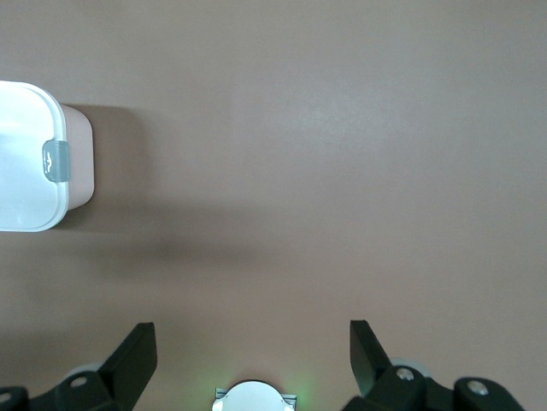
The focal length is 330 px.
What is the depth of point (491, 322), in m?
0.719
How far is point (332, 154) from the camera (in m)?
0.666
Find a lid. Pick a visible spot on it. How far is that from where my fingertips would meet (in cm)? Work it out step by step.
Where the fingertips would meet: at (253, 327), depth ≈ 16.4 cm
Lid: at (35, 166), depth ≈ 51.8 cm
Ahead = object depth - fingertip depth = 51.8 - 16.4 = 35.4 cm
Right of the fingertips ≈ -36.9 cm
Down from the fingertips ≈ -12.4 cm
Straight-line distance = √(ahead² + right² + down²) = √(35.4² + (-36.9)² + (-12.4)²) = 52.6 cm
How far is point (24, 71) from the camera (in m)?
0.646
